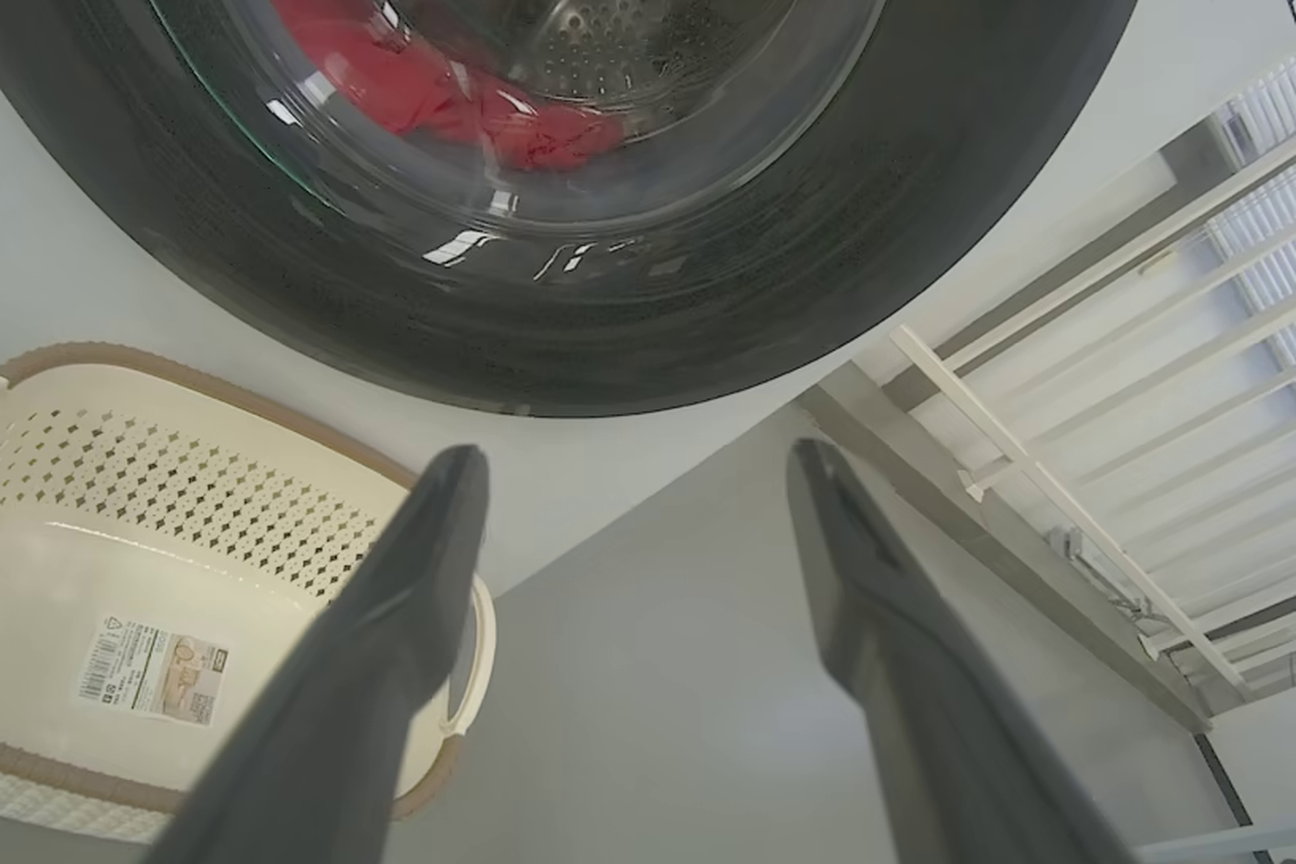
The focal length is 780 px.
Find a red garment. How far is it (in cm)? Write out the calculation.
Pixel: (399, 80)
Edge pixels: (272, 1), (578, 166)
Apparent size = √((578 − 272)² + (166 − 1)²) = 348 px
Real size ≈ 16.9 cm
Distance from the camera = focal length × real size ÷ apparent size = 780 × 16.9 ÷ 348 = 37.9 cm
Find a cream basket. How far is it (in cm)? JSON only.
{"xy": [131, 520], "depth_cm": 49.4}
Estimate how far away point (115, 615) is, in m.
0.466
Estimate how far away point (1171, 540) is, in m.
1.751
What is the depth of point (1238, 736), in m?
1.654
